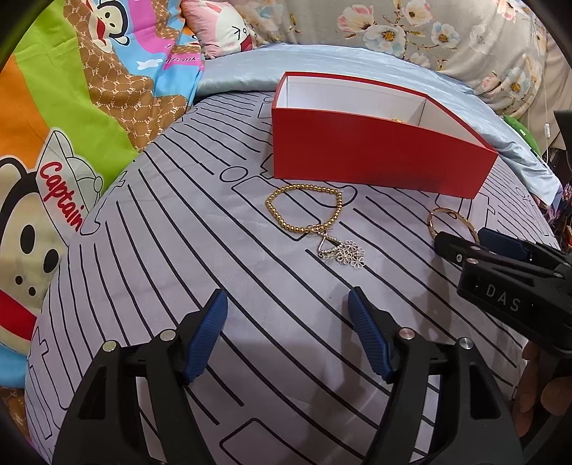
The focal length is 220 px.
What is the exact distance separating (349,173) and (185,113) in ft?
1.134

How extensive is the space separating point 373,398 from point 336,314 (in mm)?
55

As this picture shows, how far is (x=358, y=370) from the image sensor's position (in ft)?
0.311

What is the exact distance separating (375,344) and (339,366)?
1.37 inches

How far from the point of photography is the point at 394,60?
28.33 inches

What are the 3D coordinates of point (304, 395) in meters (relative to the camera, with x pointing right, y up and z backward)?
(0.009, -0.081, -0.087)

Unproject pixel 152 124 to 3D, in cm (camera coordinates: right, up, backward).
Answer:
(-24.3, 19.7, -31.1)

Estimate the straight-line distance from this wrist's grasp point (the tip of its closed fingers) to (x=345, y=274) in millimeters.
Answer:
38

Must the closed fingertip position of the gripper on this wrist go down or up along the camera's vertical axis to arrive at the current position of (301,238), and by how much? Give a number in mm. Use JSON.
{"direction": "up", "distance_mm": 31}

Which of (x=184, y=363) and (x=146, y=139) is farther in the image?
(x=146, y=139)

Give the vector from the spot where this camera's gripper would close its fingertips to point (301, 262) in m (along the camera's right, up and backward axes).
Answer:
(0.010, 0.016, -0.007)

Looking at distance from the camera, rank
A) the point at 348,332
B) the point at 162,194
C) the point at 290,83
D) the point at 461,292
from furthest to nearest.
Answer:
the point at 290,83 > the point at 162,194 > the point at 348,332 > the point at 461,292

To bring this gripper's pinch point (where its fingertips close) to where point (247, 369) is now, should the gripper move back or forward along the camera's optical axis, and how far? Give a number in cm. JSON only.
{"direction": "back", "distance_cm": 3.5}

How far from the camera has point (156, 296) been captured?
119 millimetres

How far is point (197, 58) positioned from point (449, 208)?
624 millimetres

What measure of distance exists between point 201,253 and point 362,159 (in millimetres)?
142

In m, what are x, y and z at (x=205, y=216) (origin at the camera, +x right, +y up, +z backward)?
(-0.062, 0.012, -0.159)

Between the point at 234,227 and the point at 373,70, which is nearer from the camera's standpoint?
the point at 234,227

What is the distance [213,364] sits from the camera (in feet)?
0.316

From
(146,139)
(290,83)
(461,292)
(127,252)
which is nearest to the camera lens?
(461,292)

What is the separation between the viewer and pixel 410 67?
0.696 meters

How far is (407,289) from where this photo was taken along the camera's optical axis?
12.4cm

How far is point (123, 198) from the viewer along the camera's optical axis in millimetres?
173

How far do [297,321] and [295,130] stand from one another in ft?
0.422

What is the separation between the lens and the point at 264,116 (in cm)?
27.9

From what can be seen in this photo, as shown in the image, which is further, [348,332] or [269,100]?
[269,100]

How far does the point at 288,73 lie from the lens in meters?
0.251
